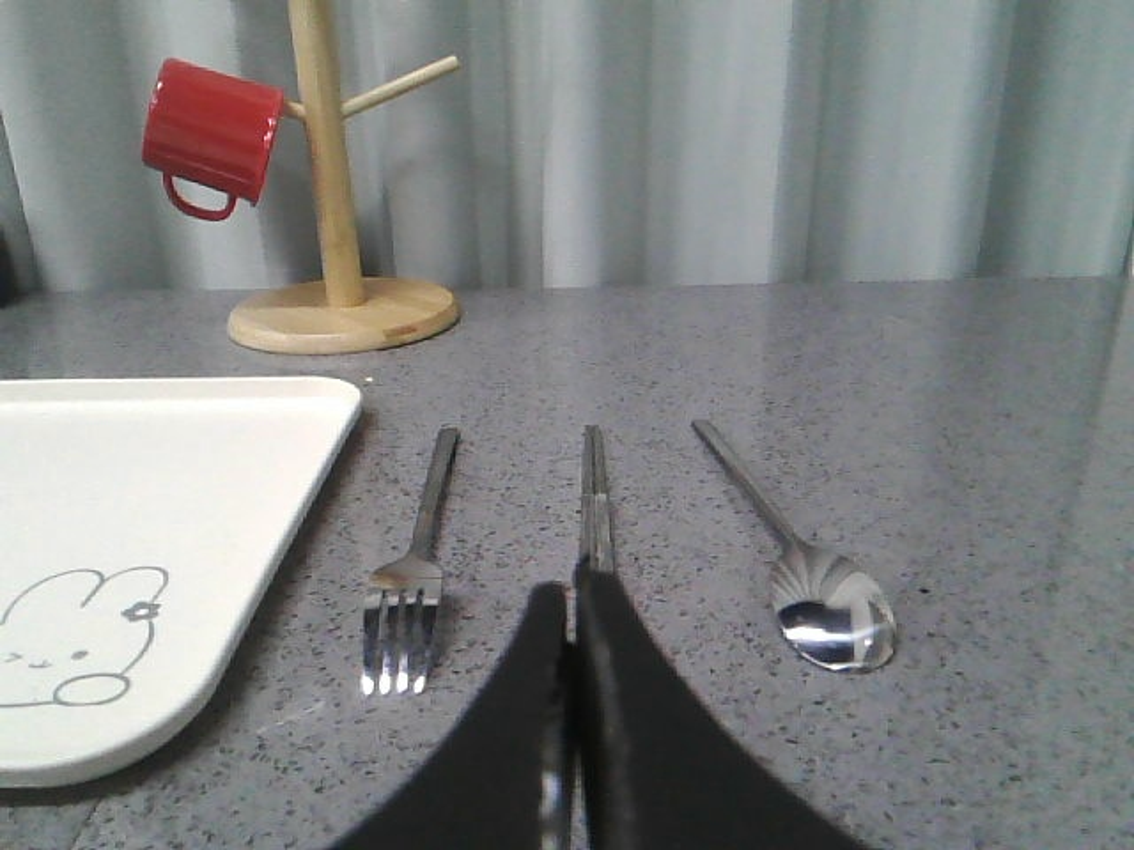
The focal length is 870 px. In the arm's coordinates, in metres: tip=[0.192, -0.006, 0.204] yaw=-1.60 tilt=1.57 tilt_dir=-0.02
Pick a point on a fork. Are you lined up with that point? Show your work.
Fork: at (399, 615)
Spot straight below the gripper: below the image
Error right in the image: about -0.058 m
Error up in the image: about 0.125 m
Image right, in the arm's axes = (cos(yaw), sin(yaw)) = (cos(-1.60), sin(-1.60)) = (-0.029, -1.000)
Image up, in the arm's axes = (-sin(yaw), cos(yaw)) = (1.000, -0.029)
Move = error right * image right + error up * image up = -0.058 * (-0.029, -1.000) + 0.125 * (1.000, -0.029) = (0.127, 0.054) m
New position = tip + move = (0.192, -0.006) + (0.127, 0.054) = (0.319, 0.048) m
Distance to move = sqrt(0.127^2 + 0.054^2) = 0.138 m
Lined up (within 0.02 m)? 0.138 >= 0.02, so no
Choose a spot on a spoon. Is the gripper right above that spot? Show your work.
Spoon: at (833, 610)
Spot straight below the gripper: below the image
Error right in the image: about 0.074 m
Error up in the image: about 0.133 m
Image right, in the arm's axes = (cos(yaw), sin(yaw)) = (cos(-1.60), sin(-1.60)) = (-0.029, -1.000)
Image up, in the arm's axes = (-sin(yaw), cos(yaw)) = (1.000, -0.029)
Move = error right * image right + error up * image up = 0.074 * (-0.029, -1.000) + 0.133 * (1.000, -0.029) = (0.131, -0.078) m
New position = tip + move = (0.192, -0.006) + (0.131, -0.078) = (0.323, -0.084) m
Distance to move = sqrt(0.131^2 + (-0.078)^2) = 0.152 m
Lined up (within 0.02 m)? 0.152 >= 0.02, so no
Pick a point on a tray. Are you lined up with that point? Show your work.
Tray: at (155, 496)
Spot straight below the gripper: below the image
Error right in the image: about -0.177 m
Error up in the image: about 0.223 m
Image right, in the arm's axes = (cos(yaw), sin(yaw)) = (cos(-1.60), sin(-1.60)) = (-0.029, -1.000)
Image up, in the arm's axes = (-sin(yaw), cos(yaw)) = (1.000, -0.029)
Move = error right * image right + error up * image up = -0.177 * (-0.029, -1.000) + 0.223 * (1.000, -0.029) = (0.228, 0.171) m
New position = tip + move = (0.192, -0.006) + (0.228, 0.171) = (0.420, 0.165) m
Distance to move = sqrt(0.228^2 + 0.171^2) = 0.285 m
Lined up (within 0.02 m)? 0.285 >= 0.02, so no
